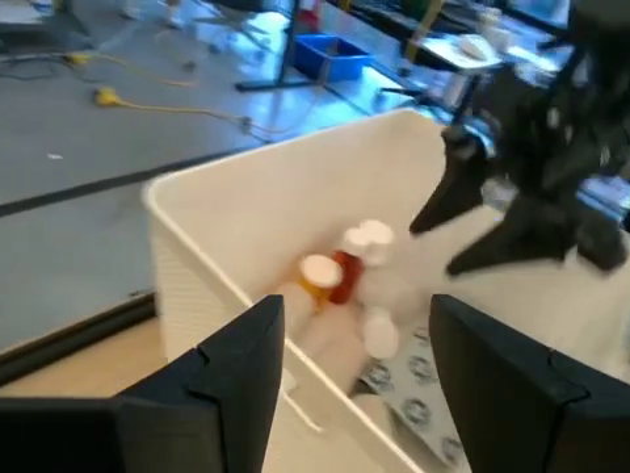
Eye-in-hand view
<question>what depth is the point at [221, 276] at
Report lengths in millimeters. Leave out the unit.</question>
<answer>242</answer>
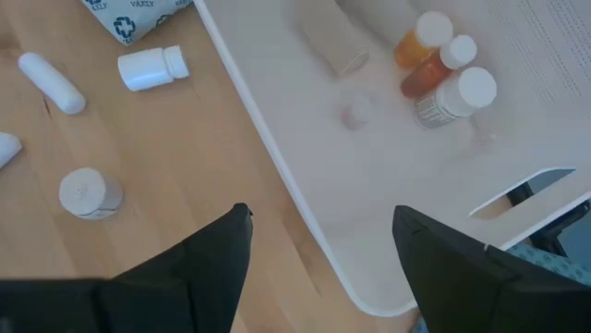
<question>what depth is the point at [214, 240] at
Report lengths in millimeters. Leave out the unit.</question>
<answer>74</answer>
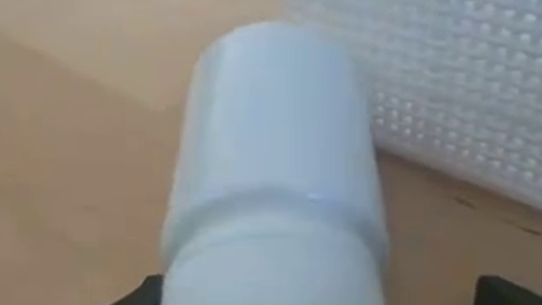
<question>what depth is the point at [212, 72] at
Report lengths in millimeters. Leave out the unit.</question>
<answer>112</answer>
